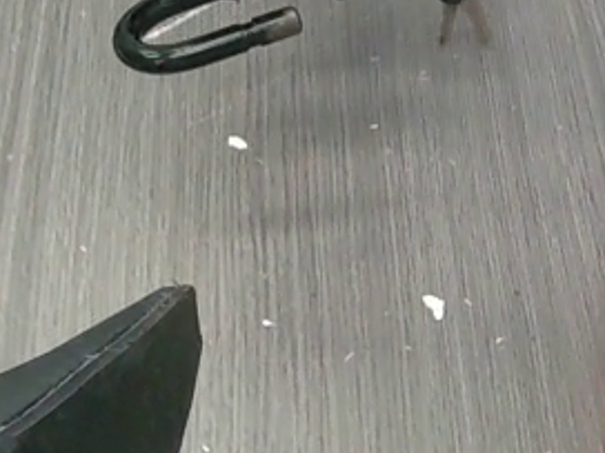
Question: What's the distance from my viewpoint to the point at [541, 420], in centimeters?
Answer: Close to 30.7 centimeters.

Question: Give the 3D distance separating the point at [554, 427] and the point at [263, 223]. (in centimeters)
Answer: About 13.5 centimeters, straight-line.

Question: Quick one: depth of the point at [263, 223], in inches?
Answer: The camera is 13.7 inches from the point at [263, 223].

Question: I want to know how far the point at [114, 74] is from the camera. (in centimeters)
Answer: Estimated at 38.5 centimeters.

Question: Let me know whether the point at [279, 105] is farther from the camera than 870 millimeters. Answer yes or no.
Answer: no

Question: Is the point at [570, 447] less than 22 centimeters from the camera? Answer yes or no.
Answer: no

